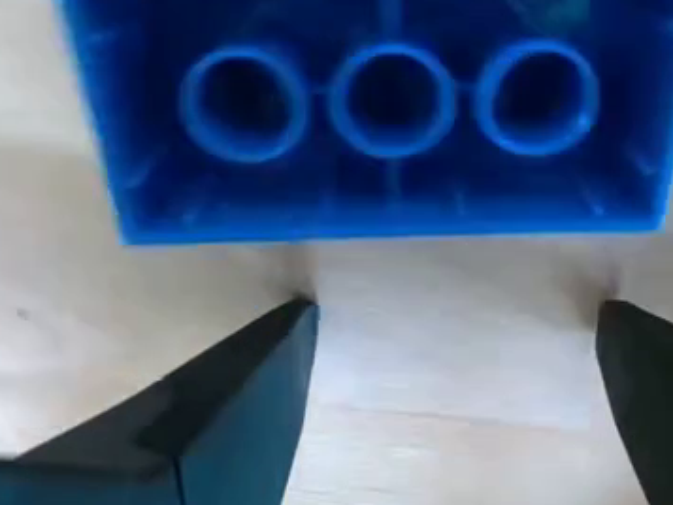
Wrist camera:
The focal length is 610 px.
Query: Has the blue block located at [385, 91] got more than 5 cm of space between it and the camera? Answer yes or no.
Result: yes
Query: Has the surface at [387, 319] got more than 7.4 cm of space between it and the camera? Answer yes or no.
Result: yes
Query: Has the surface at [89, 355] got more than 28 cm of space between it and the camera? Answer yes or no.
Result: no
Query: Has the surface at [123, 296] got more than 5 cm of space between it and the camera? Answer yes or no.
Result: yes
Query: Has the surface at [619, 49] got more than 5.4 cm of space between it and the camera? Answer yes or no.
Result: yes
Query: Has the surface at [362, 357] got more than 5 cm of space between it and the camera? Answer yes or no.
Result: yes
